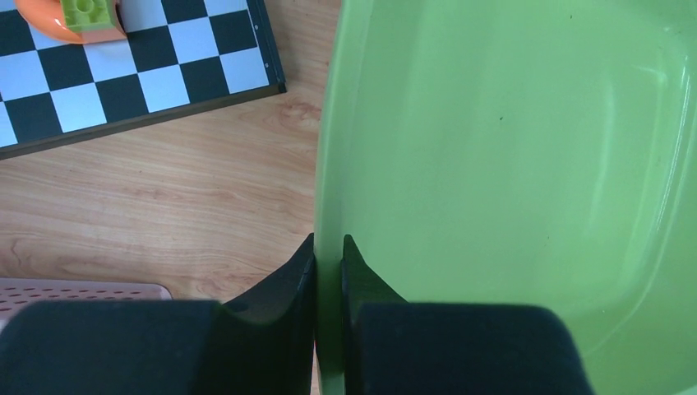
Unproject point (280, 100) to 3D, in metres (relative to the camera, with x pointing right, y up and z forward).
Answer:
(-0.066, 0.096, 0.359)

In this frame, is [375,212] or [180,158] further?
[180,158]

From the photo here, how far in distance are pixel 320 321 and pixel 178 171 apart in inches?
13.66

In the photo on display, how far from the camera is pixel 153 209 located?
343mm

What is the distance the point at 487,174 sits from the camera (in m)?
0.188

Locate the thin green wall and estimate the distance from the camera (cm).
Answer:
[510, 164], 19.2 cm

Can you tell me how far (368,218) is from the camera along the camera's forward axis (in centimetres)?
16.7

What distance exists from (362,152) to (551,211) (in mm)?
123

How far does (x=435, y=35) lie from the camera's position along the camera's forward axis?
0.560 feet

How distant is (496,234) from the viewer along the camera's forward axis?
0.637 feet

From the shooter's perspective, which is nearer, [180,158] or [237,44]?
[237,44]

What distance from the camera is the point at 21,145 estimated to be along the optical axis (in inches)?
11.74

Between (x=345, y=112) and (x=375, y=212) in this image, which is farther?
(x=375, y=212)

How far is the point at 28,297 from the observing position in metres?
0.318

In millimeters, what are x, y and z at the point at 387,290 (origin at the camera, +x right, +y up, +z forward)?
(10, -23, 87)

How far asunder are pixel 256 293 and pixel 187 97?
10.98 inches

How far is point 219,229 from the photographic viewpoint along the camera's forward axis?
1.156 feet

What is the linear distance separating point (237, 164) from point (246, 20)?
134 millimetres
